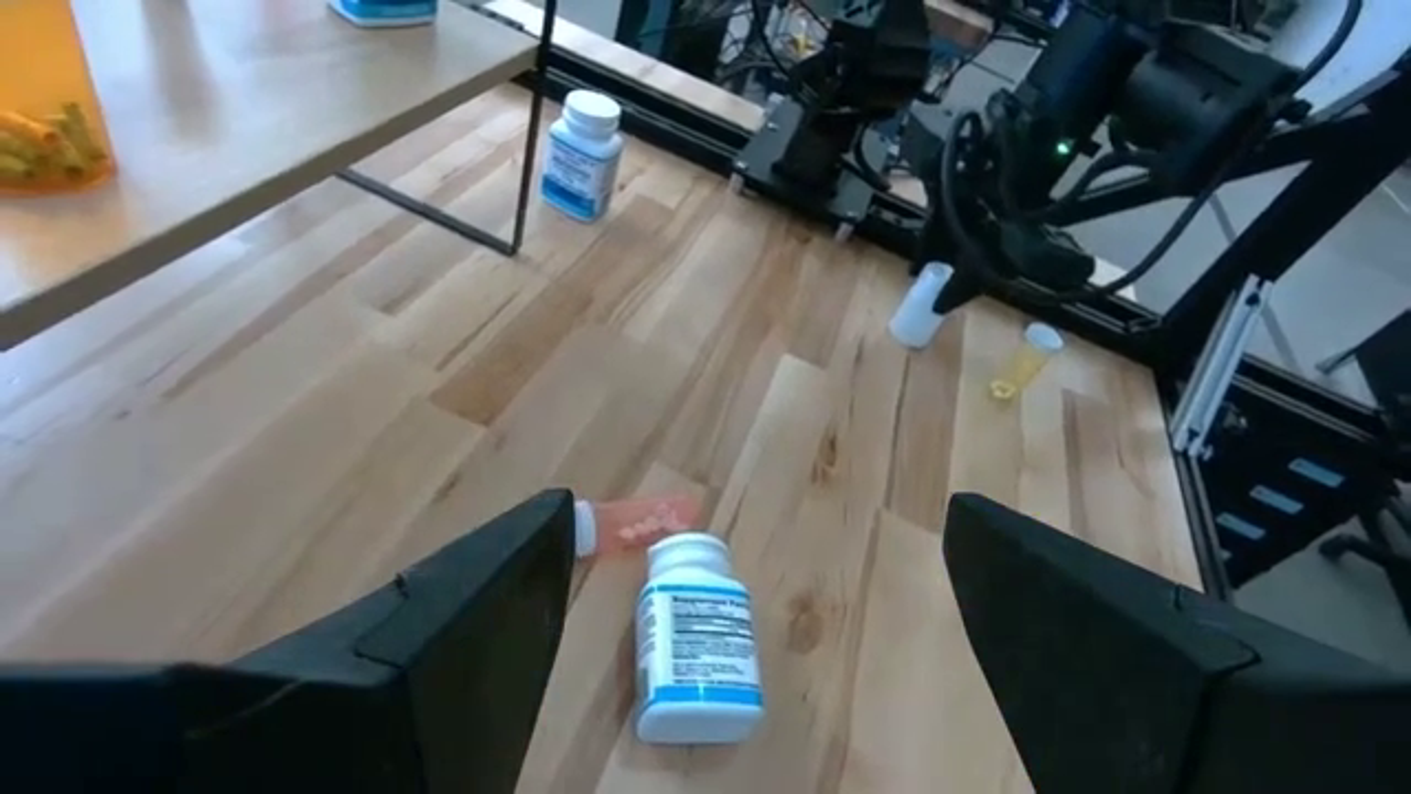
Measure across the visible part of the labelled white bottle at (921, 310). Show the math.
Physical span ≈ 6.7 cm
Edge pixels: (904, 344), (944, 266)
Span in the image = √((944 − 904)² + (344 − 266)²) = 88 px
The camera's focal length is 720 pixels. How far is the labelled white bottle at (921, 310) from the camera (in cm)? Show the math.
Distance from the camera = focal length × physical span / span in the image = 720 × 6.7 / 88 = 54.8 cm
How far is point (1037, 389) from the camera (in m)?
0.572
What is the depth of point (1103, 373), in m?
0.618
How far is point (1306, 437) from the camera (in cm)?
62.8
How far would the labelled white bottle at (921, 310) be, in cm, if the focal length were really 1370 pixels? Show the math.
Distance from the camera = focal length × physical span / span in the image = 1370 × 6.7 / 88 = 104.3 cm
